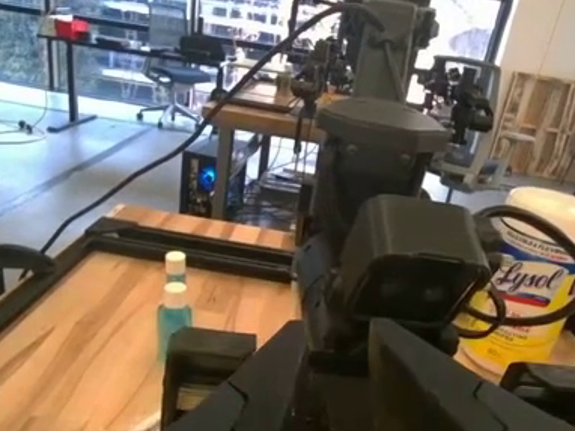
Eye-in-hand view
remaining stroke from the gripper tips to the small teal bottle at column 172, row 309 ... 35 cm
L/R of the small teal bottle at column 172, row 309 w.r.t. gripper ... left
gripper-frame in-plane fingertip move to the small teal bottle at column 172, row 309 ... 14 cm to the left, 17 cm down
